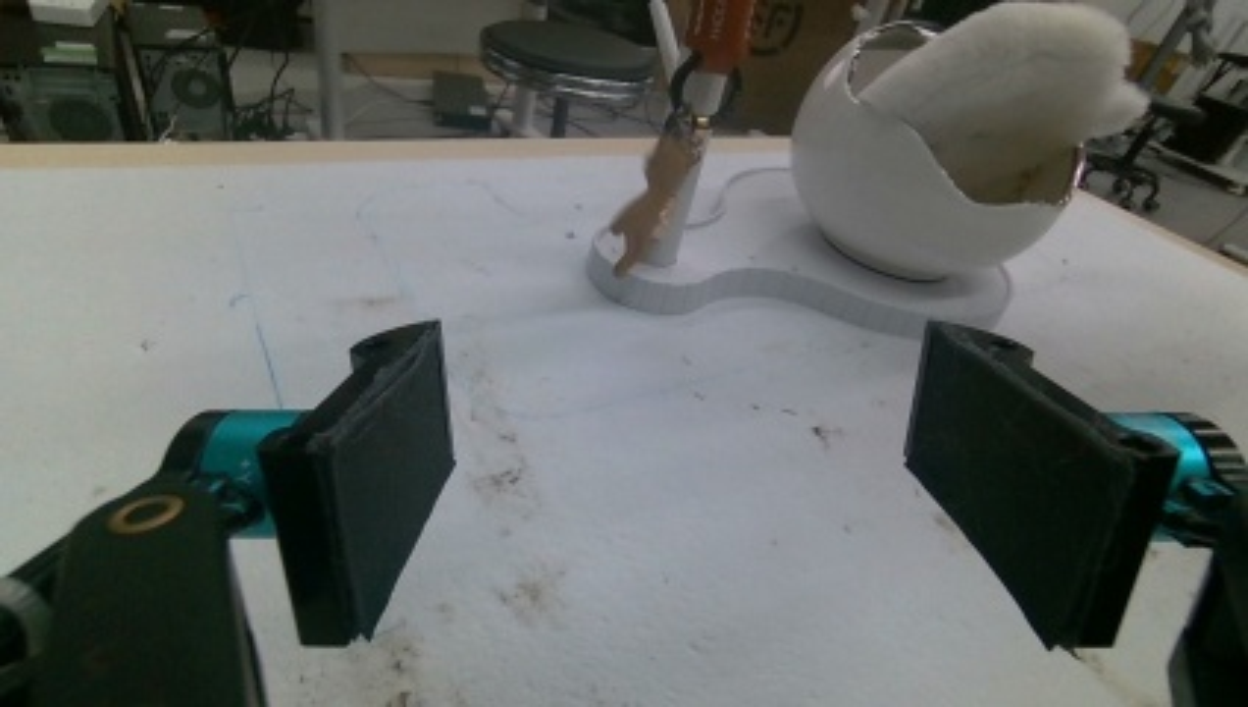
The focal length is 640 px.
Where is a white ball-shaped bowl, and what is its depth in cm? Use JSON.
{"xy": [896, 213], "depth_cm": 28.9}
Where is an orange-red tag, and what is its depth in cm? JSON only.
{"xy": [716, 36], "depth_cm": 23.6}
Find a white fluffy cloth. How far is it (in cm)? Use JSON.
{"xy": [1011, 89], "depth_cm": 25.8}
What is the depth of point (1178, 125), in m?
3.561
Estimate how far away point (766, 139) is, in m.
0.523
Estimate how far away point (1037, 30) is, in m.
0.242
